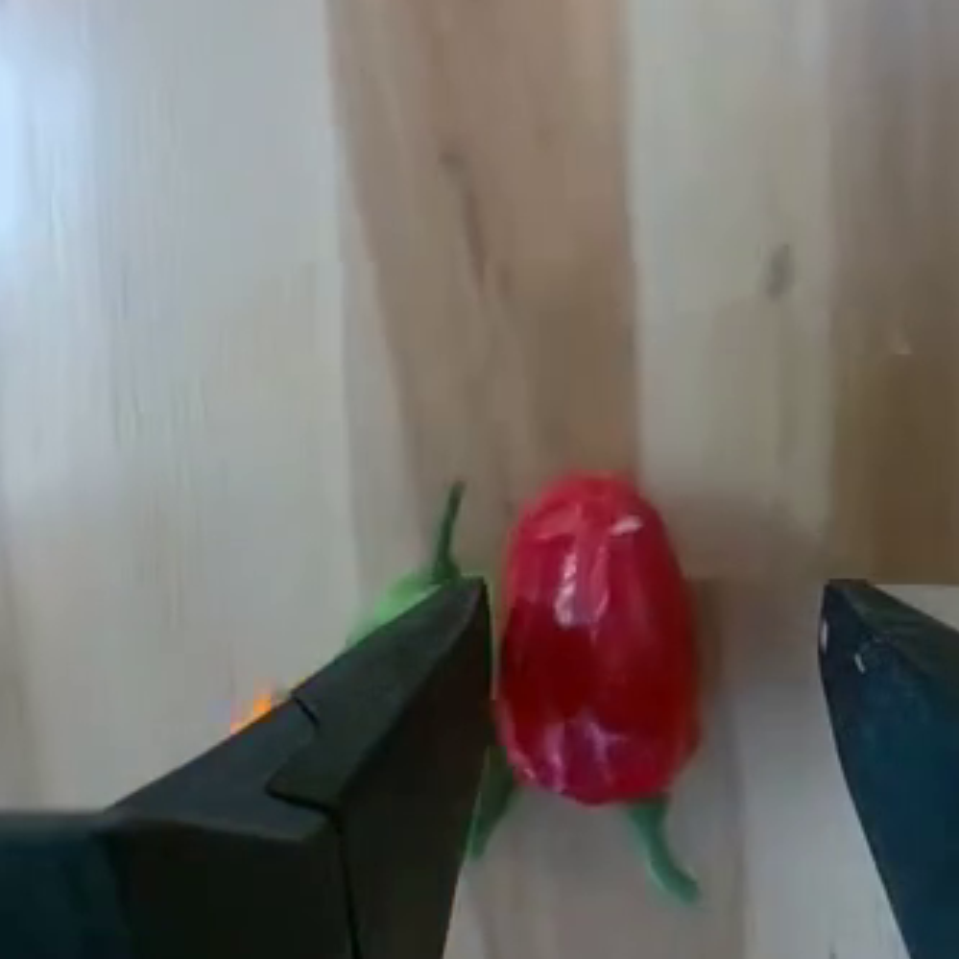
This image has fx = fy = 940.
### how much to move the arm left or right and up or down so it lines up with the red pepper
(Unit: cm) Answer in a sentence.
0.8 centimetres to the left and 0.2 centimetres down should do it.

